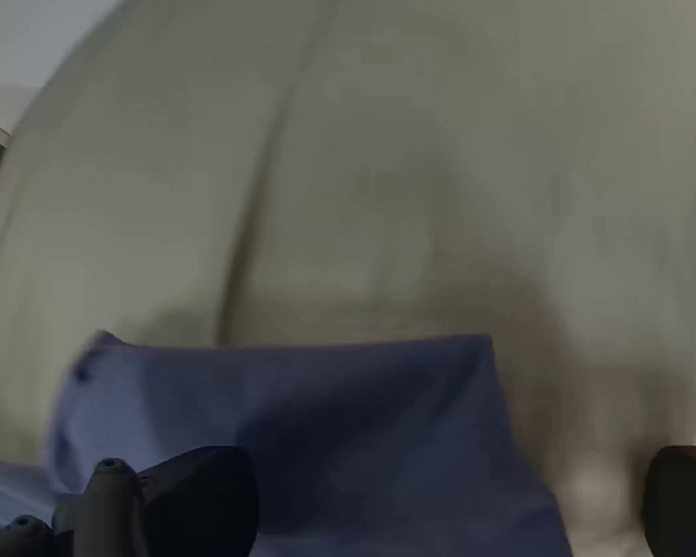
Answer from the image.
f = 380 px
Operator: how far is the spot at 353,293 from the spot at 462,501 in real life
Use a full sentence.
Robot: Measured in 3D, the distance from the spot at 462,501 to the spot at 353,293 is 2.3 inches.
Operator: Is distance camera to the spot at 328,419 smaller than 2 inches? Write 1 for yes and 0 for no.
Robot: 0
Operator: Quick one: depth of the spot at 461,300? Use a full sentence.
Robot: Along the camera's viewing axis, the spot at 461,300 is 3.3 inches out.
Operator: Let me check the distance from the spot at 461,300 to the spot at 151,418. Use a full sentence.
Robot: The vector from the spot at 461,300 to the spot at 151,418 has a length of 3.9 inches.
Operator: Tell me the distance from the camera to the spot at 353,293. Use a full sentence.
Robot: From the lens, the spot at 353,293 is about 3.8 inches away.
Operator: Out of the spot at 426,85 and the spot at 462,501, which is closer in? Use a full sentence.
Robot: Checking the spot at 426,85 against the spot at 462,501, the one with less depth is the spot at 462,501.
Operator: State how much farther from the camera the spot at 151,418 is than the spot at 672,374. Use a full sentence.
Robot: The extra depth of the spot at 151,418 over the spot at 672,374 is 1.9 inches.
